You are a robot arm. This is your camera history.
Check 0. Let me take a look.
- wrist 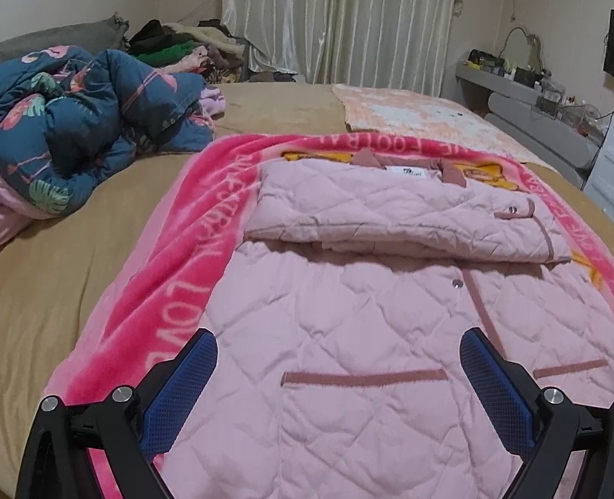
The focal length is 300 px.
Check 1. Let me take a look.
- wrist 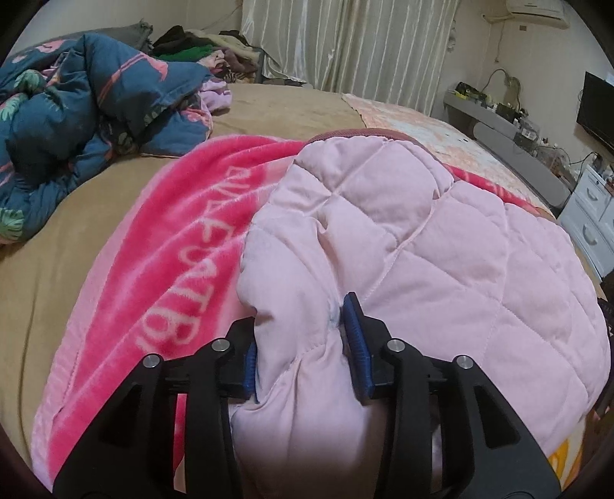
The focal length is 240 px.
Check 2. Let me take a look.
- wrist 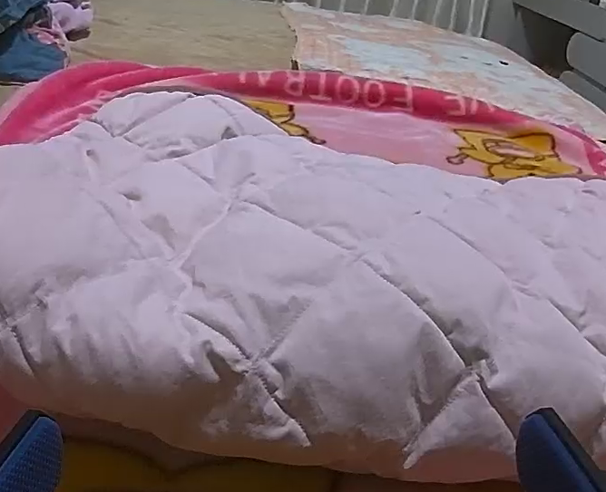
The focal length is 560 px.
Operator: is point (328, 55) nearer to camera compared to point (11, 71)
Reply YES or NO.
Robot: NO
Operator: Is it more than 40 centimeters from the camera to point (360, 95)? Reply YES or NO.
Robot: YES
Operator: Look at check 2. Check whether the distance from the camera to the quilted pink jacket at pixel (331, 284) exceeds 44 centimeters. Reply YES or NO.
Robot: NO
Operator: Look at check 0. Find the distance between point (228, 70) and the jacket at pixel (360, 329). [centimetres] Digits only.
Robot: 240.3
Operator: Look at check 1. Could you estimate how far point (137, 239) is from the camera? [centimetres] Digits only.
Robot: 21.6
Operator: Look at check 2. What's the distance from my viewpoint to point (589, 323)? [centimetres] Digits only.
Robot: 26.3
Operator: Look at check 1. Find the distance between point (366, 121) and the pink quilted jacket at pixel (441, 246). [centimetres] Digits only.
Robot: 71.4
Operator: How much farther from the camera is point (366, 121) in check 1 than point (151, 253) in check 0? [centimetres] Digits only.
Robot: 29.1
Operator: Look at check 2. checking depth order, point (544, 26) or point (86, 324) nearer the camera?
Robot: point (86, 324)
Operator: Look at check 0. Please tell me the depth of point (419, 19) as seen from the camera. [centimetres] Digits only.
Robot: 198.5
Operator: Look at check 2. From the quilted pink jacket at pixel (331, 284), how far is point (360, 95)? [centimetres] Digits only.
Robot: 61.8
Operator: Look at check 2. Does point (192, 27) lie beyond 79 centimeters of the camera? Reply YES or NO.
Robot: YES
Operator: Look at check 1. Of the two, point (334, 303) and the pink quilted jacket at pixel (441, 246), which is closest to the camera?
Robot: point (334, 303)
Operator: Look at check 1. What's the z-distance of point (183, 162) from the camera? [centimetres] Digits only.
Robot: 29.3
